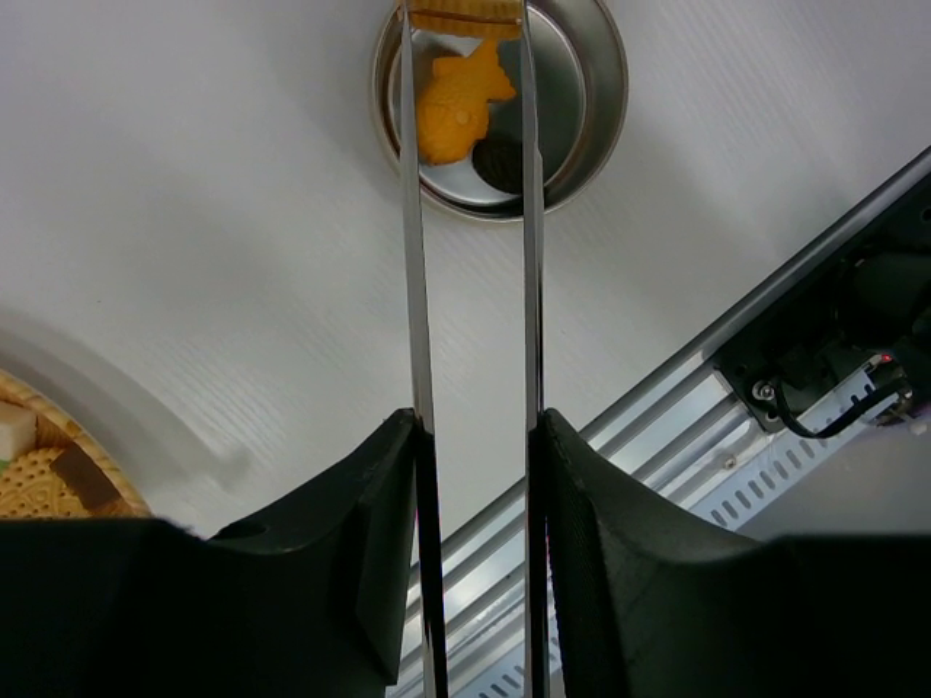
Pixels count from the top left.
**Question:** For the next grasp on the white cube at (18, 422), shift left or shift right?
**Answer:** left

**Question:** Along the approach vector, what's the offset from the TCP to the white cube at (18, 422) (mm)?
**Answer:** 75

